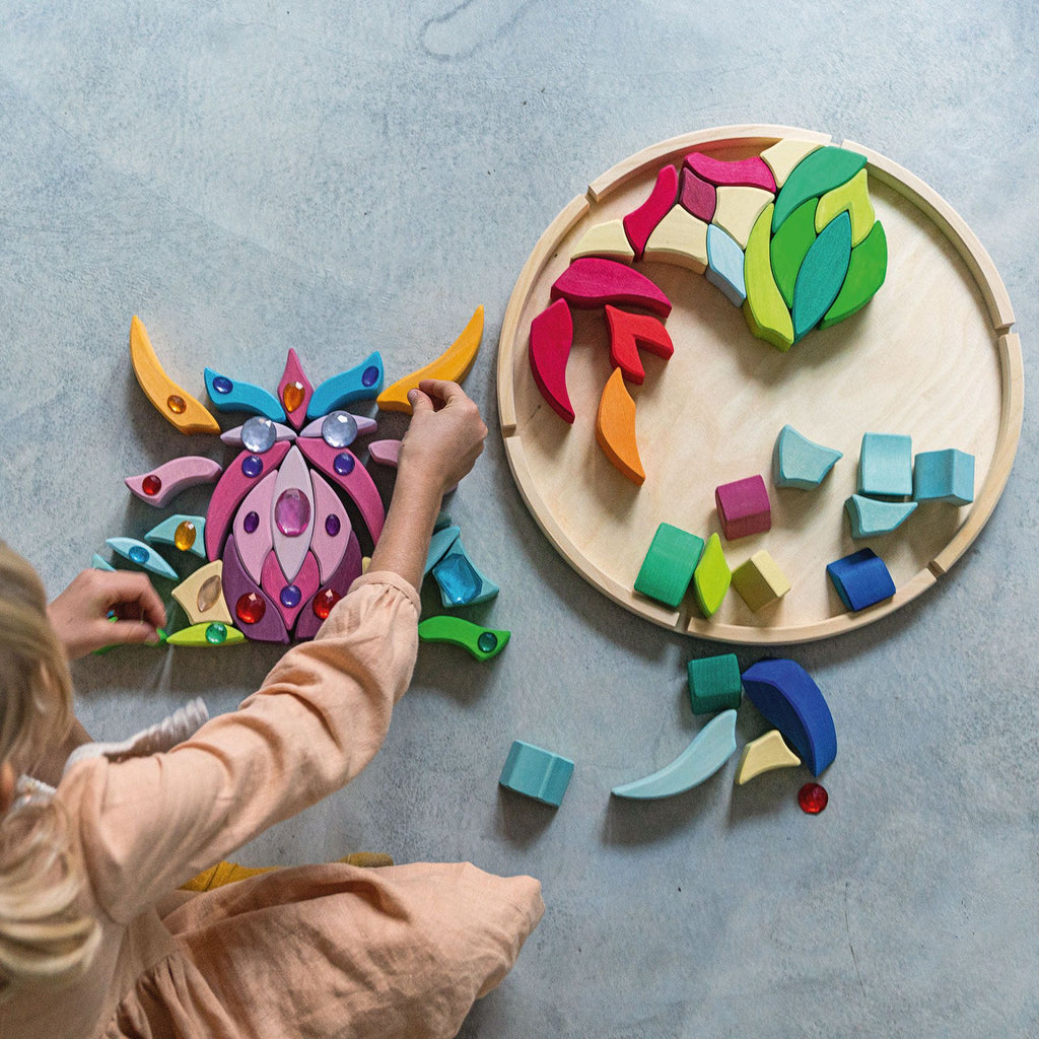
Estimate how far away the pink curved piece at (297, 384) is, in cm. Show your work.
Edge pixels: (289, 349), (298, 430)
Real size ≈ 8.7 cm
Size in the image = √((298 − 289)² + (430 − 349)²) = 81 px
Focal length ≈ 850 px
Distance = focal length × real size ÷ size in the image = 850 × 8.7 ÷ 81 = 91.3 cm
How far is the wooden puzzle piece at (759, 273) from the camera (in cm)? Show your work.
Edge pixels: (763, 211), (785, 350)
Real size ≈ 14.8 cm
Size in the image = √((785 − 763)² + (350 − 211)²) = 141 px
Distance = focal length × real size ÷ size in the image = 850 × 14.8 ÷ 141 = 89.2 cm
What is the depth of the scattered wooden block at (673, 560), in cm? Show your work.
Edge pixels: (684, 530), (654, 600)
Real size ≈ 7.9 cm
Size in the image = √((684 − 654)² + (600 − 530)²) = 76 px
Distance = focal length × real size ÷ size in the image = 850 × 7.9 ÷ 76 = 88.4 cm
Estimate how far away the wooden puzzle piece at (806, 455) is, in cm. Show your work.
Edge pixels: (776, 438), (833, 467)
Real size ≈ 6.6 cm
Size in the image = √((833 − 776)² + (467 − 438)²) = 64 px
Distance = focal length × real size ÷ size in the image = 850 × 6.6 ÷ 64 = 87.7 cm
